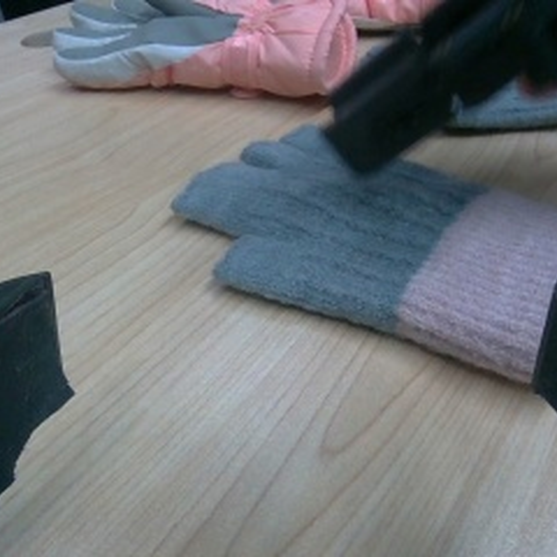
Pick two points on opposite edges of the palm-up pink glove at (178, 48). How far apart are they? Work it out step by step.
Actual size ≈ 19.9 cm
Edges: (54, 48), (353, 48)
Size in pixels = 353 - 54 = 299 px
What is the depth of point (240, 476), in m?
0.13
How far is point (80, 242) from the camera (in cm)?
20.9
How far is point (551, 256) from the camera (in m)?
0.16
